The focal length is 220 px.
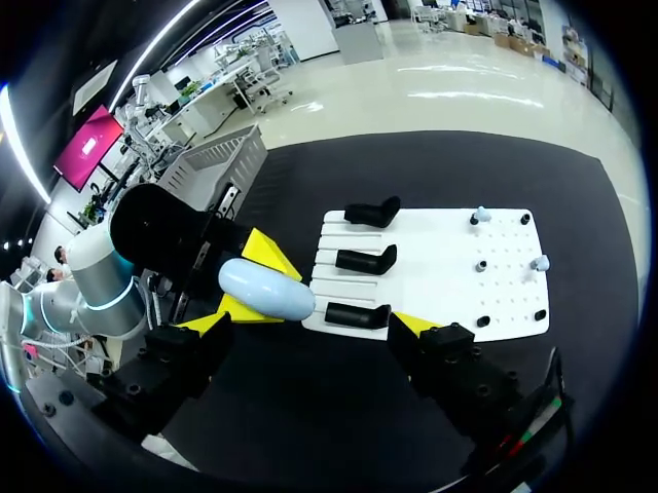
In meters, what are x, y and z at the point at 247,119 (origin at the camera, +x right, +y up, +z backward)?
(-1.050, 1.824, -2.821)

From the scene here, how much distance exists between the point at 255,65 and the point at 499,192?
376.9cm

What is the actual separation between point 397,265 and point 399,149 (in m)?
0.208

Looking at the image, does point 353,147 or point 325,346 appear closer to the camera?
point 325,346

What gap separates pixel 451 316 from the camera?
0.177 m

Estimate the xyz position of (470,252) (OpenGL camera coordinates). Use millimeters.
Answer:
(171, -14, -199)

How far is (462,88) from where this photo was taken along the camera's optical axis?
1554 millimetres

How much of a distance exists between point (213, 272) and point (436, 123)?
74.66 inches

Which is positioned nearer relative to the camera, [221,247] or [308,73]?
[221,247]

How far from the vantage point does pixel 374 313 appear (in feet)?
0.633

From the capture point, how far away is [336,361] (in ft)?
0.664

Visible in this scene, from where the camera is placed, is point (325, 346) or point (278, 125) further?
point (278, 125)

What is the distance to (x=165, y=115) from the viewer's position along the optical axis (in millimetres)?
2896

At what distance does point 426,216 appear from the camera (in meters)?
0.242

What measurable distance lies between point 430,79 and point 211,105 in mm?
3431

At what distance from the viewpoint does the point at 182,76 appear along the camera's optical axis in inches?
162.20

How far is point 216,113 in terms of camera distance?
3101 millimetres

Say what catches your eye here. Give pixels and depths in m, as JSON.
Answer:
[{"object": "case", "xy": [264, 290], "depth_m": 0.098}, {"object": "white board", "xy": [442, 298], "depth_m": 0.190}]
